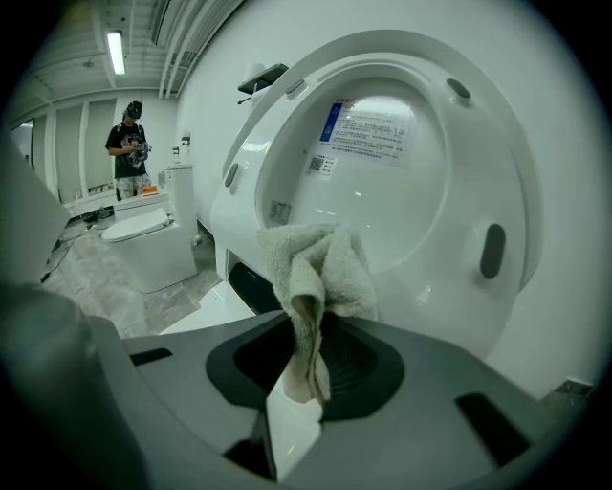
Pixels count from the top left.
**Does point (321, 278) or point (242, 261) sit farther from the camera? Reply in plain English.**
Point (242, 261) is further.

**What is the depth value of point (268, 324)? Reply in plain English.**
It's 7.6 cm away.

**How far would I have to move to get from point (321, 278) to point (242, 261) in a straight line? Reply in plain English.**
21.4 cm or so.

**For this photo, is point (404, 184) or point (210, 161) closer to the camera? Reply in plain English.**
Point (404, 184), it seems.

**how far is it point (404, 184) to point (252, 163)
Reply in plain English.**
That's roughly 20.6 cm.

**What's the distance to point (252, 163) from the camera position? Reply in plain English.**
18.2 cm from the camera.

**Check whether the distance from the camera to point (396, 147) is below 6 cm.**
No

